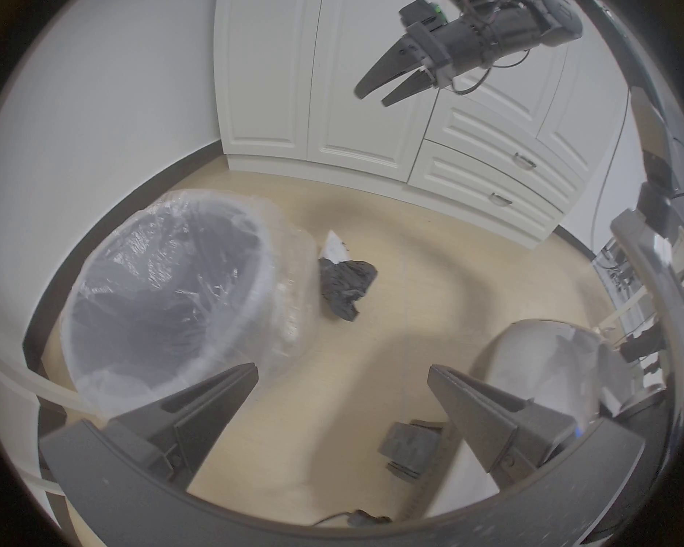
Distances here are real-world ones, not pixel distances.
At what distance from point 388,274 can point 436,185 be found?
45.2cm

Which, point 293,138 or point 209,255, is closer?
point 209,255

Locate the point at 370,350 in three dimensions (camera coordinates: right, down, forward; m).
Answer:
(0.056, 0.147, 0.345)

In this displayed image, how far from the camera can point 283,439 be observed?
0.227 m

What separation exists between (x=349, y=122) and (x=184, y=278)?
65.9 centimetres

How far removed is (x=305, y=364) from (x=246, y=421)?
14.1 centimetres

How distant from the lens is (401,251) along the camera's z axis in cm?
53.7

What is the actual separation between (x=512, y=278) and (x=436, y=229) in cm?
34.7

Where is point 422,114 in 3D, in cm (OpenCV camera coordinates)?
(25.9, -51.1, 46.7)

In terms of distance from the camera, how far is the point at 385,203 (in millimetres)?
703

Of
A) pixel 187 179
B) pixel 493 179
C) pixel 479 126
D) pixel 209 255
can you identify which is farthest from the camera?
pixel 187 179

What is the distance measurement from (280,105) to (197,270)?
660 millimetres

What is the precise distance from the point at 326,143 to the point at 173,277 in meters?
0.656

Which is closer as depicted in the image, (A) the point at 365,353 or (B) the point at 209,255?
(B) the point at 209,255

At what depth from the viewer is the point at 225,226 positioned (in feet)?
0.639

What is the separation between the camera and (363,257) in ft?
1.641

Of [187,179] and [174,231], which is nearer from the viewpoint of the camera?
[174,231]

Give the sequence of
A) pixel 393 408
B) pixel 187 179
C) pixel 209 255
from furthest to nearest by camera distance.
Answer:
pixel 187 179 → pixel 393 408 → pixel 209 255

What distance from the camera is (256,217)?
0.170m

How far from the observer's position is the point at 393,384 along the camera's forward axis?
30.8 centimetres

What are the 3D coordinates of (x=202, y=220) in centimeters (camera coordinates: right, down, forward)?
(-16.4, -6.3, 18.7)

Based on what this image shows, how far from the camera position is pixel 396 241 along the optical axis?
22.27 inches

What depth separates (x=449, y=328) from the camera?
39.7 cm
